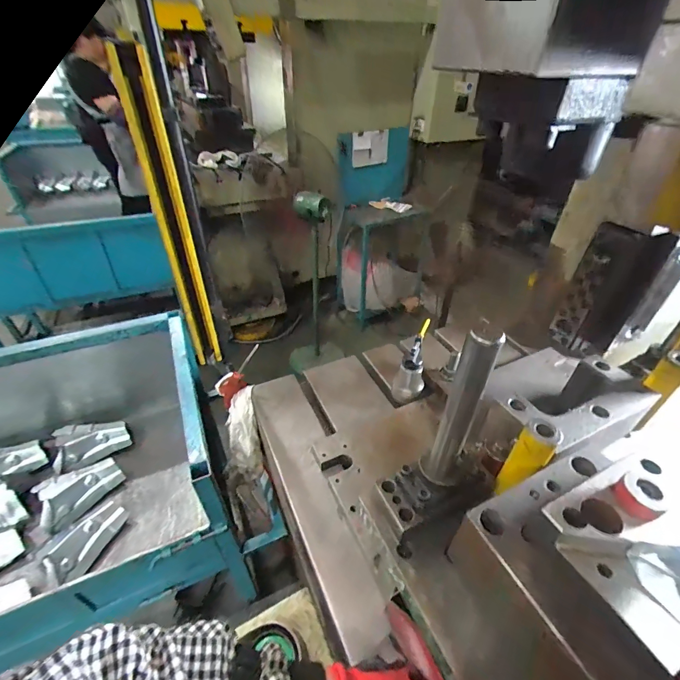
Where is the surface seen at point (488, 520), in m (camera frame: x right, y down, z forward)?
(0.157, 0.191, 0.373)

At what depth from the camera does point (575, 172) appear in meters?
0.210

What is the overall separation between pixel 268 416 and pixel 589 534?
0.574 meters

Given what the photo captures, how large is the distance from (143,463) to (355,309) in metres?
2.033

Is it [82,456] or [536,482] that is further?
[82,456]

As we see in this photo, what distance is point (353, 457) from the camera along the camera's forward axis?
666 millimetres

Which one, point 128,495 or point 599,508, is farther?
point 128,495

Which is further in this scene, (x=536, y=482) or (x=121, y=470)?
(x=121, y=470)

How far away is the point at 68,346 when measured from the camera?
102.3cm

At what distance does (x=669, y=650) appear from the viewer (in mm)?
274

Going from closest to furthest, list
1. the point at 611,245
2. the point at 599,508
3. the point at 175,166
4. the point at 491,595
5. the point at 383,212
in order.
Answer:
the point at 599,508 → the point at 611,245 → the point at 491,595 → the point at 175,166 → the point at 383,212

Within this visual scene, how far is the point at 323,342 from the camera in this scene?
8.010ft

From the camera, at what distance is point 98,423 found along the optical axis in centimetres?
115.8

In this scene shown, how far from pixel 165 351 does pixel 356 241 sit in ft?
6.262

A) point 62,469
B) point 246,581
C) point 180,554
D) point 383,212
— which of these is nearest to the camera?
point 180,554

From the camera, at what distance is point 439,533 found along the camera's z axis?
1.476 ft

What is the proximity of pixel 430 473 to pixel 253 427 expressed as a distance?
0.490 metres

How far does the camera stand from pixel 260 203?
7.666 feet

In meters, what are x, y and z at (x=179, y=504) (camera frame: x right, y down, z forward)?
(-0.479, 0.491, 1.053)

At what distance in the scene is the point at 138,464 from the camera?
1.156m

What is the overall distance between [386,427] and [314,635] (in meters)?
0.351

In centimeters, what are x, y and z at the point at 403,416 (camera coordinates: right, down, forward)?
(13.5, 16.1, 74.6)

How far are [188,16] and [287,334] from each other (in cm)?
202.1
